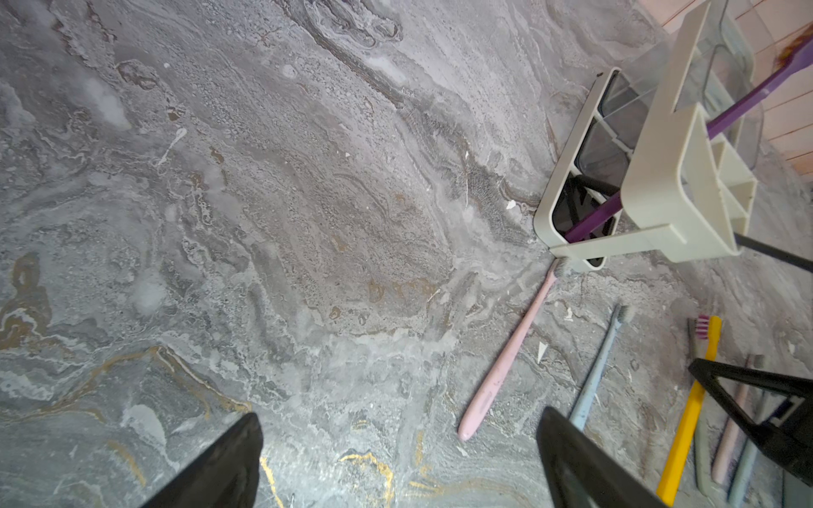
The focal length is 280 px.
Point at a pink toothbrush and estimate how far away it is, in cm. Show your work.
Pixel: (481, 403)
Edge pixels: (460, 439), (563, 257)
Apparent size = √((563 - 460)² + (439 - 257)²) = 209 px
Actual size ≈ 18.2 cm
Depth = focal length · actual size / apparent size = 280 · 18.2 / 209 = 24.4 cm
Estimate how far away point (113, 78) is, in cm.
17.7
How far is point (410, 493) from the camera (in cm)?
20.9
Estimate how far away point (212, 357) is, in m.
0.177
